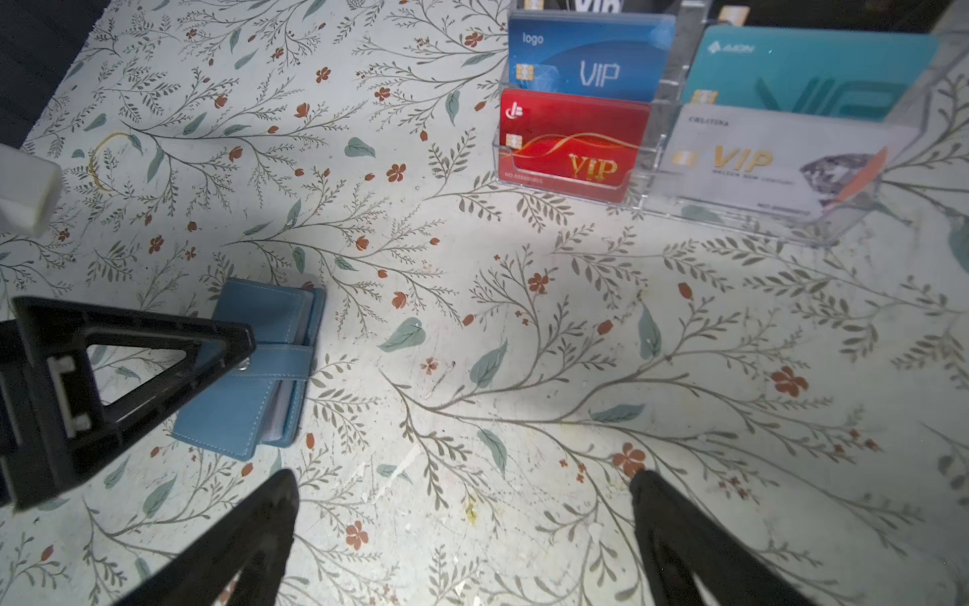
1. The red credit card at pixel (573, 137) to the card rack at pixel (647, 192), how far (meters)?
About 0.056 meters
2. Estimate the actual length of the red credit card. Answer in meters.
About 0.085 meters
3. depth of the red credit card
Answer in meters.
About 0.207 meters
